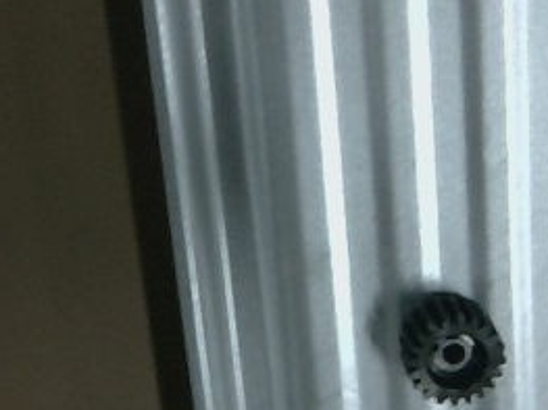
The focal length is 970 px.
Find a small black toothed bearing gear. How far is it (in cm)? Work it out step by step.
Pixel: (451, 338)
Endpoints: (420, 297), (476, 394)
Size in pixels = sqrt((476 - 420)^2 + (394 - 297)^2) = 112 px
Actual size: about 2.4 cm
Depth = focal length * actual size / size in pixels = 970 * 2.4 / 112 = 20.8 cm
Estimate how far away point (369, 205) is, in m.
0.209
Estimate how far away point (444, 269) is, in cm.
21.4
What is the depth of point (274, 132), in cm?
20.5
